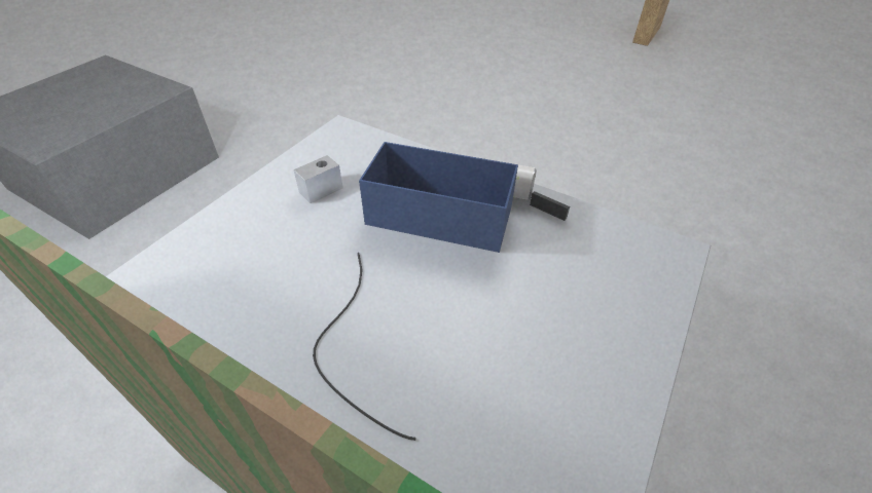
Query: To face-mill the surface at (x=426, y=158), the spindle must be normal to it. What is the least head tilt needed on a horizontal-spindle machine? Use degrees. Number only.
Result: 0
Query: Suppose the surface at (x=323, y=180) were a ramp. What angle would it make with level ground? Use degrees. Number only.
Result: 90
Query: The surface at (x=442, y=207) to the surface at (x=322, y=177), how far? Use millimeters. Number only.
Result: 272
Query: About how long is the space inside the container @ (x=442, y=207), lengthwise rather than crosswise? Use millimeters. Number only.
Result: 259
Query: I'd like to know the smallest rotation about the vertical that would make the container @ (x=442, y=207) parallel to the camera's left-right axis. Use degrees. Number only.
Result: 16
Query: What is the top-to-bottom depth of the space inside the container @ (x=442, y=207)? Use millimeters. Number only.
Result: 104
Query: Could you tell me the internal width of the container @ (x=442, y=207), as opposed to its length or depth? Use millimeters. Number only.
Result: 123
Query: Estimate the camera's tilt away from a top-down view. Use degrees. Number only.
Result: 44
